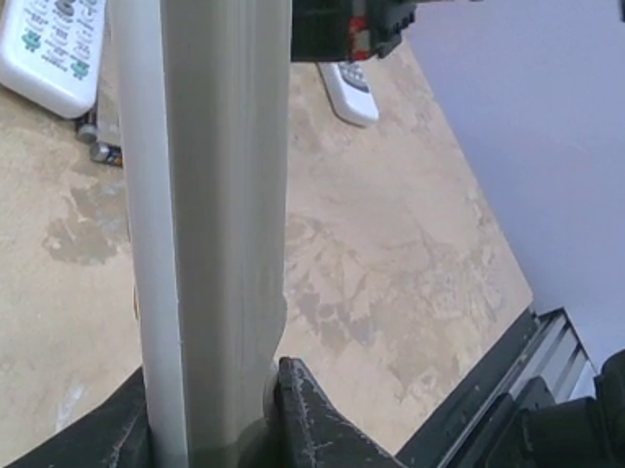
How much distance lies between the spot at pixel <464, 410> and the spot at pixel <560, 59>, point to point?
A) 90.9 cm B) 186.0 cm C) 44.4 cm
C)
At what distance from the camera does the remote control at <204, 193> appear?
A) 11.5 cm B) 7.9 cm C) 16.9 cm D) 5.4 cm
B)
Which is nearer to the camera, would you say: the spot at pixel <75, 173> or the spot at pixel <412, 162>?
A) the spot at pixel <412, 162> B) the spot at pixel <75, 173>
B)
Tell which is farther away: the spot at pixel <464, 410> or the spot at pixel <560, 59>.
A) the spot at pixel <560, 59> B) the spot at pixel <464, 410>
A)
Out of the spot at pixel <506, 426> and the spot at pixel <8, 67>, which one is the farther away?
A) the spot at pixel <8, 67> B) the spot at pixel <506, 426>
B)
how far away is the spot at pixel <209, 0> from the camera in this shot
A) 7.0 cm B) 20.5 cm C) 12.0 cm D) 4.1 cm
A)
